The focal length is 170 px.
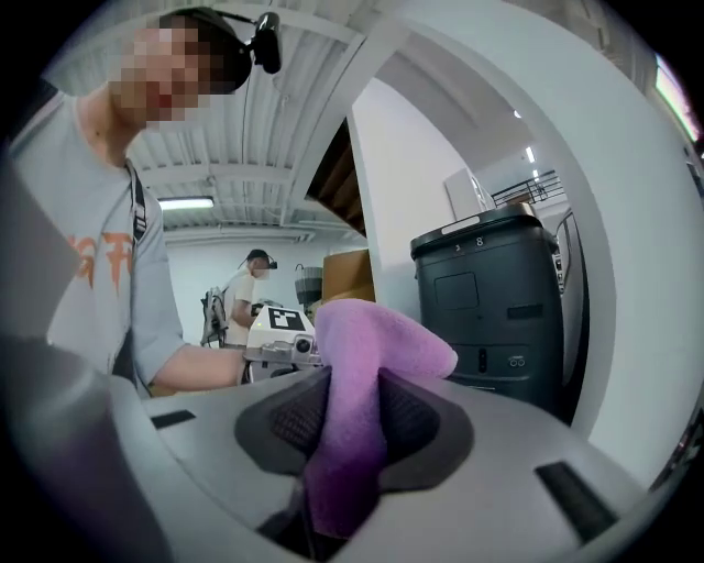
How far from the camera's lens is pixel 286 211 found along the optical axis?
243.5 cm

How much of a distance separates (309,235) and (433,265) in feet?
10.578

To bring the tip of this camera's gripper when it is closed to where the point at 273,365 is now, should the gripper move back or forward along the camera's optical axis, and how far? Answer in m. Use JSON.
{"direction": "forward", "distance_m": 0.073}

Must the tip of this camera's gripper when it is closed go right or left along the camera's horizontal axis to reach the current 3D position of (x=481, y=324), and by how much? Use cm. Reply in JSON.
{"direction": "right", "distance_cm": 42.7}

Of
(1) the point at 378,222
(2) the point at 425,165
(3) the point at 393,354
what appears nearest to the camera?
(3) the point at 393,354

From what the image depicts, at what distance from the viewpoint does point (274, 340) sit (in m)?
0.196

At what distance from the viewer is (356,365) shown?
0.090 metres

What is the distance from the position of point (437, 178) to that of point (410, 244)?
129.7cm

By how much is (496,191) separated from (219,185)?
6.937 meters

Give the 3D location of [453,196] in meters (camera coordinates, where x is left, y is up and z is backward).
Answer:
(-0.962, 0.863, -1.367)

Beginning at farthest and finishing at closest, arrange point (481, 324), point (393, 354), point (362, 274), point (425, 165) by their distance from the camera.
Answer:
point (425, 165), point (362, 274), point (481, 324), point (393, 354)

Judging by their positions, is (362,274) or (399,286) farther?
(362,274)

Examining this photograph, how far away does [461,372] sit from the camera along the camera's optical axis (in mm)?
509

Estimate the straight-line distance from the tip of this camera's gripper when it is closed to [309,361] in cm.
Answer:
11.4

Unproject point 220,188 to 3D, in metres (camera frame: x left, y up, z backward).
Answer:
(1.952, 1.397, -1.818)

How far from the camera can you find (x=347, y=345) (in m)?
0.093

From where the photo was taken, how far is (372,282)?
1071 mm

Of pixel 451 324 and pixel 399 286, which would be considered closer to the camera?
pixel 451 324

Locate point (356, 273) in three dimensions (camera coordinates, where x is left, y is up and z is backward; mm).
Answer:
(-12, 67, -975)

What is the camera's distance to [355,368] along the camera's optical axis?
0.089m

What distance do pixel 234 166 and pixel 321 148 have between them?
3.717ft

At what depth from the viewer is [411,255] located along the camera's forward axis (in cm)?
68.6

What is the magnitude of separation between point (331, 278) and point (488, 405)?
83.9cm

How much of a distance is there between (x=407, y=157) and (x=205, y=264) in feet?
12.363

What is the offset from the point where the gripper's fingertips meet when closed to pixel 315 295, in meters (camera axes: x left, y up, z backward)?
(0.461, -0.073, -1.808)

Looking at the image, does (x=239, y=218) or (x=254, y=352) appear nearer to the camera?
(x=254, y=352)

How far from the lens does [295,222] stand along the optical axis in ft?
9.747
